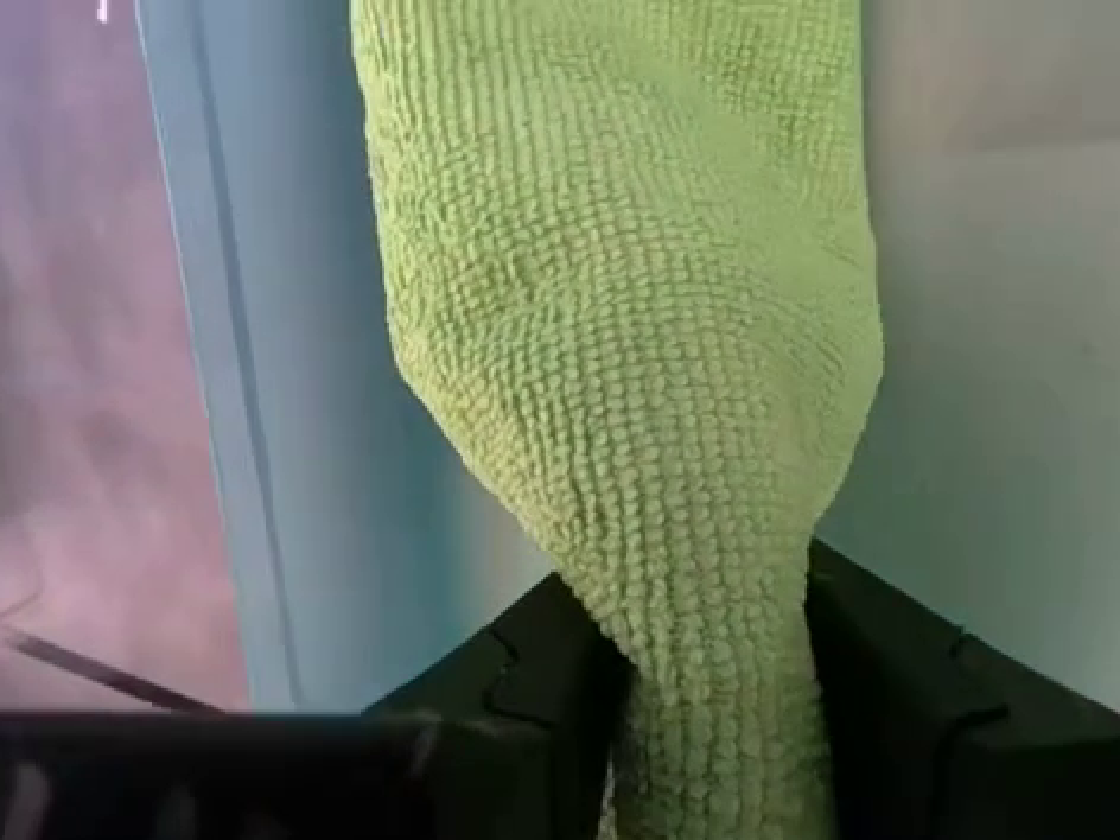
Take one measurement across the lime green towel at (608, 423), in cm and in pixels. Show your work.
Physical size ≈ 5.7 cm
Edge pixels: (449, 434), (868, 406)
Size in pixels = √((868 − 449)² + (434 − 406)²) = 420 px
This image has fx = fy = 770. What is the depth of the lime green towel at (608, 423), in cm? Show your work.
Depth = focal length × physical size ÷ size in pixels = 770 × 5.7 ÷ 420 = 10.4 cm
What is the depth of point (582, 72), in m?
0.10
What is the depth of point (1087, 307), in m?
0.12
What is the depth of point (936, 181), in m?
0.12
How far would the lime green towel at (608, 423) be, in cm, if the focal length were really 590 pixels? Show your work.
Depth = focal length × physical size ÷ size in pixels = 590 × 5.7 ÷ 420 = 8.0 cm
